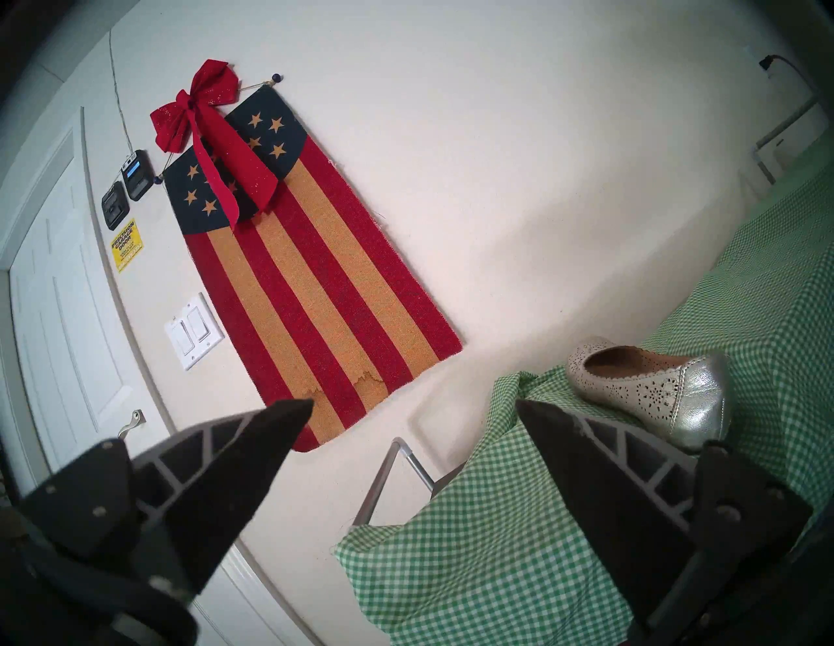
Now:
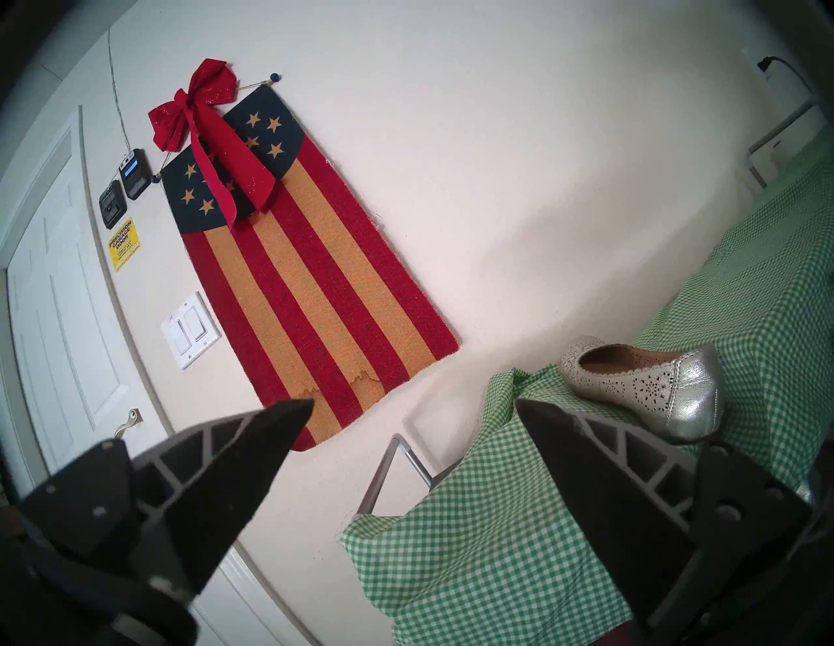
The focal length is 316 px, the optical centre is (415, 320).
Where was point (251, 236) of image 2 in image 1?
[254, 237]
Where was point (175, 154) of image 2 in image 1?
[177, 155]
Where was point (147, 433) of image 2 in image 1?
[150, 433]
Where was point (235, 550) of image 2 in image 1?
[237, 550]
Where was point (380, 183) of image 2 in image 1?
[382, 183]
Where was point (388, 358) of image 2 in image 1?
[391, 358]
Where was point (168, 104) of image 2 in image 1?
[170, 105]
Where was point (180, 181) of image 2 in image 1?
[182, 182]
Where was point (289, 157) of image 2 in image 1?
[291, 158]
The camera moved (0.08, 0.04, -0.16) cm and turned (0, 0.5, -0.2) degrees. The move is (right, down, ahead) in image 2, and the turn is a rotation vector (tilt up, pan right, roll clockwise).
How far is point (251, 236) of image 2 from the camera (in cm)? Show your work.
In image 1: (254, 237)
Lens distortion: small
Without the rotation = (254, 237) rotated by (0, -0.5, 0.2) degrees = (251, 236)
Shift in x = 251 − 251 = 0 px, too small to triangulate
Estimated depth ≈ 58.2 cm
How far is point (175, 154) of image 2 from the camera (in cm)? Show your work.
In image 1: (177, 155)
Lens distortion: too large to triangulate
Estimated depth ≈ 63.9 cm
